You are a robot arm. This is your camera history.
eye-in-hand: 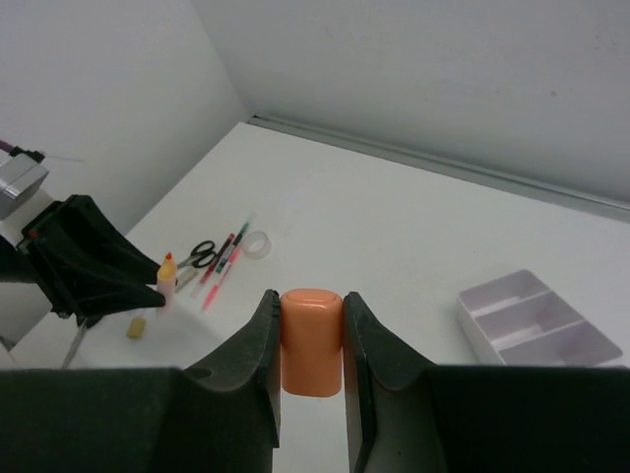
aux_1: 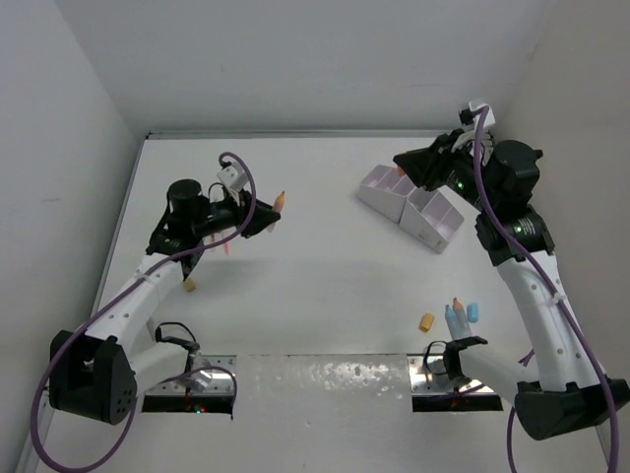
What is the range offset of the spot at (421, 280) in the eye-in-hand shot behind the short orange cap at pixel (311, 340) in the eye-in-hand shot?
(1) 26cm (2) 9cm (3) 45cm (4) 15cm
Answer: 3
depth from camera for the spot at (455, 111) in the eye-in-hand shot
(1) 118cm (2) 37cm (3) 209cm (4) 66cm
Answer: 4
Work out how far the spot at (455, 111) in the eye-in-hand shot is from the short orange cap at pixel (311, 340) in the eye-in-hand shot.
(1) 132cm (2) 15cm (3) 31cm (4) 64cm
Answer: 4
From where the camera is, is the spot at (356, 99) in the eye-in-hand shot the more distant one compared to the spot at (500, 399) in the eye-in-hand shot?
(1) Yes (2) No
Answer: 1
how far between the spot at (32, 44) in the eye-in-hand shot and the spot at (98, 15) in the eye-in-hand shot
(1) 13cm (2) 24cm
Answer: 1
